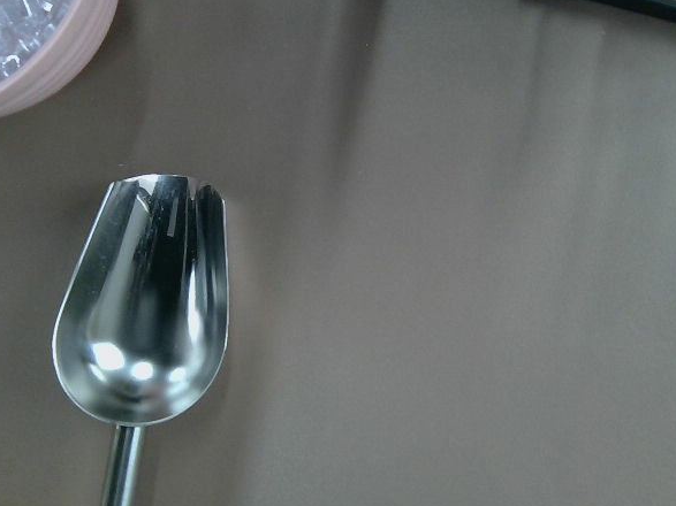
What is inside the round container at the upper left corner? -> Clear, shiny pieces that look like ice or plastic are in the container.
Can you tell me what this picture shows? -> It shows a polished metal scoop lying on a smooth grey-brown surface, with part of a pale pink container of clear pieces in the top left corner and a dark edge at the top right.
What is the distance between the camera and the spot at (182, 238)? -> 12.4 in
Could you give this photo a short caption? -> A shiny metal scoop rests on a plain grey-brown surface near a pink container.
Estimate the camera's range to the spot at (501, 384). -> 13.2 in
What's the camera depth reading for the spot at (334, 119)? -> 13.1 in
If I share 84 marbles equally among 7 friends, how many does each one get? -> Each friend gets 12 marbles.
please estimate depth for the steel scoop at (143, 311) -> 12.2 in
